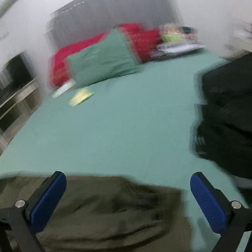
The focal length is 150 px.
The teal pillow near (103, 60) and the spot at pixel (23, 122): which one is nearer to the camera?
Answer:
the teal pillow near (103, 60)
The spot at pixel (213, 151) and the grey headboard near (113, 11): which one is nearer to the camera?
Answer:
the spot at pixel (213, 151)
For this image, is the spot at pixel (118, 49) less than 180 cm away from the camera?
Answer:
yes
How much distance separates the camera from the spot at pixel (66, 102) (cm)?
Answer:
92.4 cm
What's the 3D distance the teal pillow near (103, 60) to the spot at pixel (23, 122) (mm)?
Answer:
1598 mm
